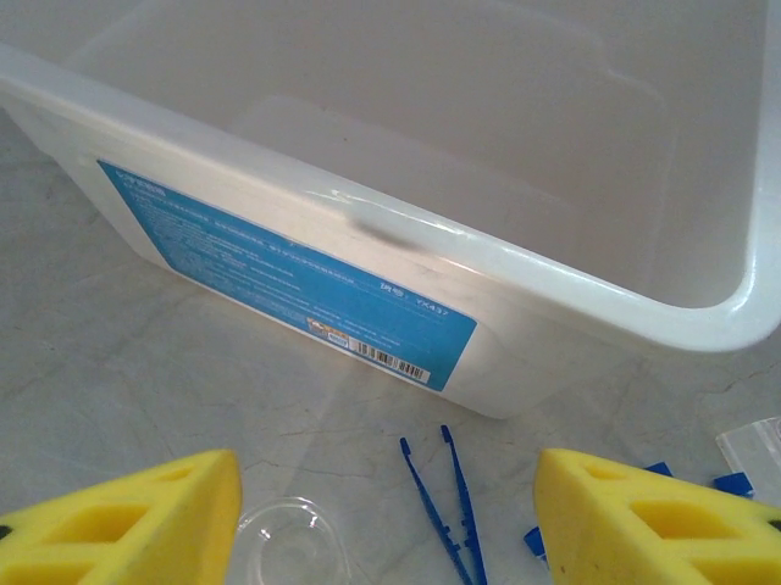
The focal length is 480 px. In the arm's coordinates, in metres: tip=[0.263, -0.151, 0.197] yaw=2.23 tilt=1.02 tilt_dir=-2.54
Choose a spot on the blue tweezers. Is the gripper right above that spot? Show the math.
Blue tweezers: at (472, 542)
Where the gripper would land: (354, 549)
Error right in the image ≈ 0.060 m
Error up in the image ≈ 0.003 m
Image right, in the arm's axes = (cos(yaw), sin(yaw)) = (cos(2.23), sin(2.23)) = (-0.612, 0.790)
Image up, in the arm's axes = (-sin(yaw), cos(yaw)) = (-0.790, -0.612)
Move = error right × image right + error up × image up = 0.060 × (-0.612, 0.790) + 0.003 × (-0.790, -0.612) = (-0.039, 0.046) m
New position = tip + move = (0.263, -0.151) + (-0.039, 0.046) = (0.224, -0.105) m
Length of the move = √((-0.039)² + 0.046²) = 0.060 m
Lined up (within 0.02 m)? 0.060 ≥ 0.02, so no
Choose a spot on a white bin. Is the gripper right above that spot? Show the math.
White bin: at (525, 185)
Where the gripper would land: (354, 549)
Error right in the image ≈ 0.125 m
Error up in the image ≈ 0.247 m
Image right, in the arm's axes = (cos(yaw), sin(yaw)) = (cos(2.23), sin(2.23)) = (-0.612, 0.790)
Image up, in the arm's axes = (-sin(yaw), cos(yaw)) = (-0.790, -0.612)
Move = error right × image right + error up × image up = 0.125 × (-0.612, 0.790) + 0.247 × (-0.790, -0.612) = (-0.272, -0.052) m
New position = tip + move = (0.263, -0.151) + (-0.272, -0.052) = (-0.009, -0.203) m
Length of the move = √((-0.272)² + (-0.052)²) = 0.277 m
Lined up (within 0.02 m)? 0.277 ≥ 0.02, so no
